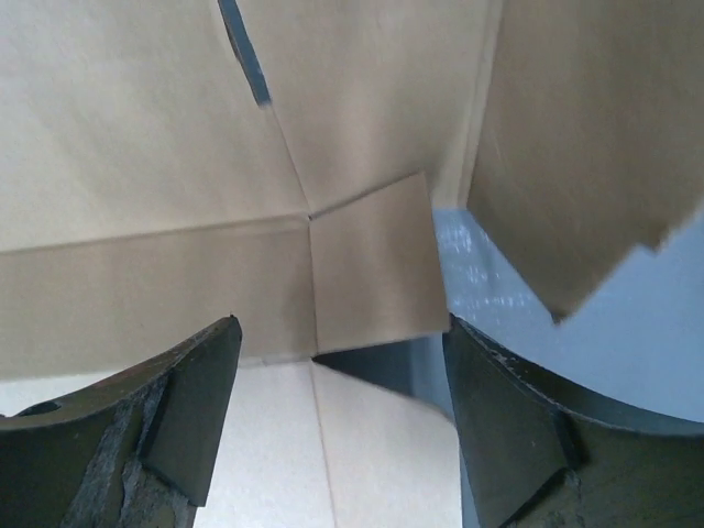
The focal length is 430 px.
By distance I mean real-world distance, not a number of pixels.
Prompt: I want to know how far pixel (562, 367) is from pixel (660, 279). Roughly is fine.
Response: around 0.06 meters

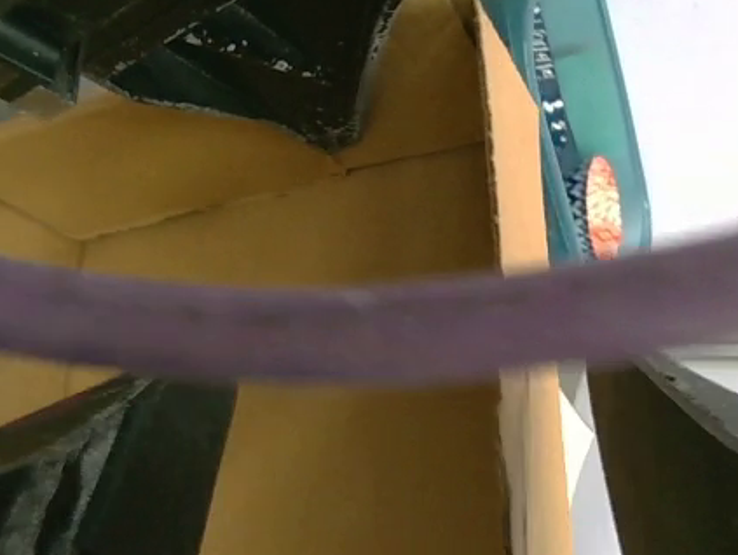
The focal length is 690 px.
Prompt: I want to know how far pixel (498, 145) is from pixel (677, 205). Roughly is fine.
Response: around 0.66 meters

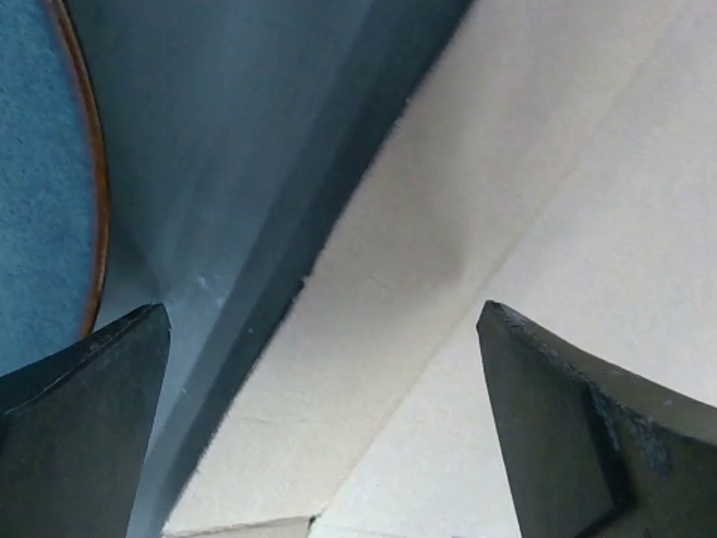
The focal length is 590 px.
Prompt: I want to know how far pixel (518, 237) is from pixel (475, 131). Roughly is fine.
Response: around 0.04 meters

